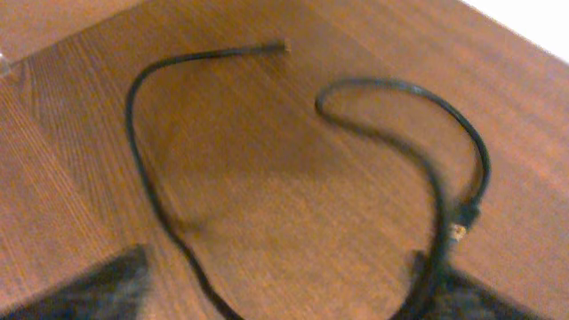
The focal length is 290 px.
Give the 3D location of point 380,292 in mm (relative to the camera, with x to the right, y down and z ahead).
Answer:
(64, 90, 195)

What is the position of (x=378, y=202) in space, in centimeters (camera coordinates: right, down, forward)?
(7.2, 3.2, 22.4)

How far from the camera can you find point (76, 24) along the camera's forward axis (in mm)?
286

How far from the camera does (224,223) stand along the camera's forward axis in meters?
0.21

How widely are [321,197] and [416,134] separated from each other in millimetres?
106

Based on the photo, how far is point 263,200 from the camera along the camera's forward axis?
22.2 centimetres

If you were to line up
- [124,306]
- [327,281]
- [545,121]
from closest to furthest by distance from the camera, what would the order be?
[124,306], [327,281], [545,121]

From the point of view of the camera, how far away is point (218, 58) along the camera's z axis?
0.29 metres

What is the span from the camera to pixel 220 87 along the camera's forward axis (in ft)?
0.89

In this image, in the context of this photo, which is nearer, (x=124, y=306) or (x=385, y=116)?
(x=124, y=306)

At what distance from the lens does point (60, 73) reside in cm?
27.1

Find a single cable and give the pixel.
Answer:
[135,152]

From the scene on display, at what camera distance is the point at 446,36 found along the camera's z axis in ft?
1.03

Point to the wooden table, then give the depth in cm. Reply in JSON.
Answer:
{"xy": [293, 186], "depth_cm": 22.8}

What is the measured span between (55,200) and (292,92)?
8.25 inches

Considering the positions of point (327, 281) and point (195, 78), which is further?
point (195, 78)

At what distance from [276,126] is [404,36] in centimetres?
18.3

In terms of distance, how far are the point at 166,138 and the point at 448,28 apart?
0.32 metres

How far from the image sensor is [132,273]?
8.1 cm
